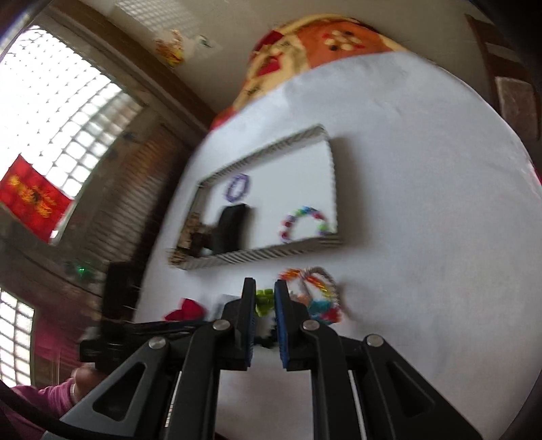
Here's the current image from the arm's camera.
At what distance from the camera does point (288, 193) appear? 0.331 m.
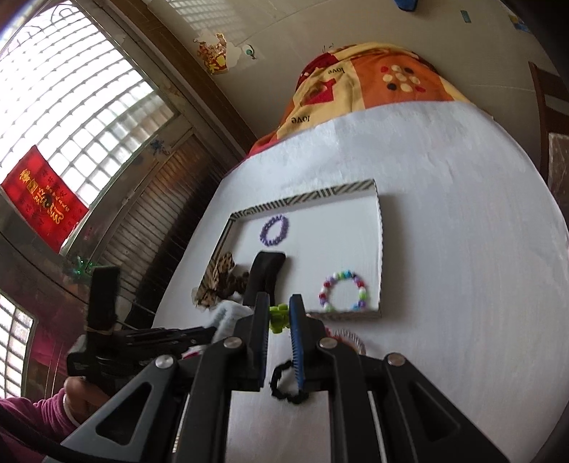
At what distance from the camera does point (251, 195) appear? 0.578 m.
